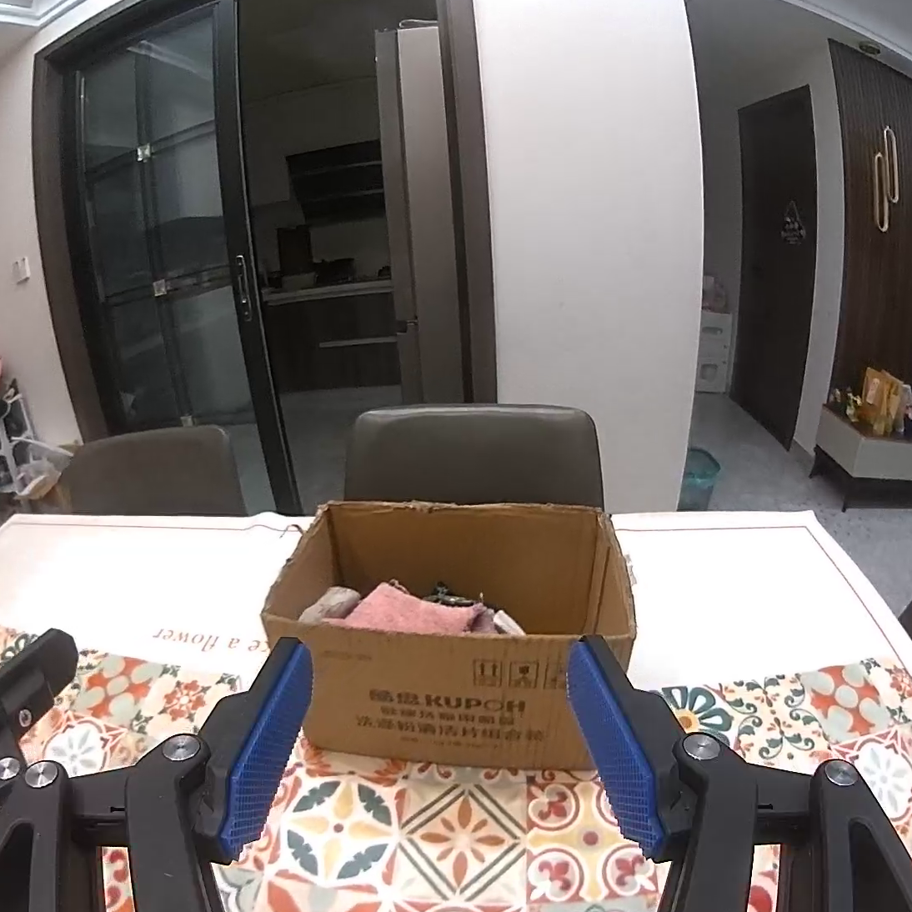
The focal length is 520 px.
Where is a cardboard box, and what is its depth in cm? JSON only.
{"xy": [483, 701], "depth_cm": 30.9}
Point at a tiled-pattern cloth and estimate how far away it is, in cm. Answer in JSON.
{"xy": [391, 889], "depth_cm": 27.5}
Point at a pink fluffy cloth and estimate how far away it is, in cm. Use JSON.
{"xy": [387, 611], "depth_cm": 38.0}
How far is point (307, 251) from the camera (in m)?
3.263
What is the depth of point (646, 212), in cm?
111.3
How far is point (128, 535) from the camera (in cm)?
69.7
